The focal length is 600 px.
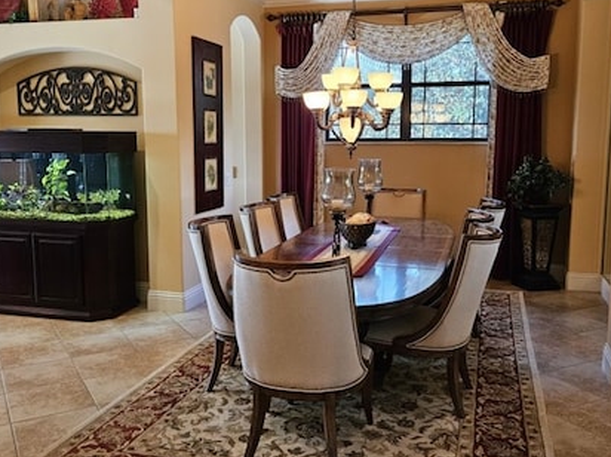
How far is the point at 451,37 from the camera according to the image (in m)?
5.98

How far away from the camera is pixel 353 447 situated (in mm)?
2866

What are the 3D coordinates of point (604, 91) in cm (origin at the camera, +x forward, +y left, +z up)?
(552, -271, 125)

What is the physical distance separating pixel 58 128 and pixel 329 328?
400 centimetres

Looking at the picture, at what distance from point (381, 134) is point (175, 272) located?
9.04 feet

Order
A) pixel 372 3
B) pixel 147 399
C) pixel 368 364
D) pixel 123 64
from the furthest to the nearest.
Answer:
pixel 372 3 > pixel 123 64 > pixel 147 399 > pixel 368 364

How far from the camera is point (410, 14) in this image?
6.16 metres

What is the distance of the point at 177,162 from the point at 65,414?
2322 millimetres

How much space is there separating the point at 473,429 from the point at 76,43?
430 centimetres

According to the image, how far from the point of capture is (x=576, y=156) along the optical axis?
5710mm

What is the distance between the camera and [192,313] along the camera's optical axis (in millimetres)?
5093

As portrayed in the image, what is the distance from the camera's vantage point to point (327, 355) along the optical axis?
8.34ft

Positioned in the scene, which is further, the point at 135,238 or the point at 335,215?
the point at 135,238

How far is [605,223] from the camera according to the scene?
569 cm

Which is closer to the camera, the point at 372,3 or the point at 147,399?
the point at 147,399

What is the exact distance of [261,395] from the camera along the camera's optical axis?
106 inches

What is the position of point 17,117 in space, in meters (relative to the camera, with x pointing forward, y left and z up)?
(5.52, 2.65, 1.02)

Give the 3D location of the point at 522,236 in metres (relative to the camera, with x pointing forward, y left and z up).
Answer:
(5.95, -2.13, -0.08)

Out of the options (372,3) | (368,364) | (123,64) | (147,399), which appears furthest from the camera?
(372,3)

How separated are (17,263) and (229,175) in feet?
7.12

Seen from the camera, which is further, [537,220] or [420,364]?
[537,220]

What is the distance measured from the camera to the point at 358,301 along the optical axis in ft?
8.93

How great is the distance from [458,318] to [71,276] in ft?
10.5
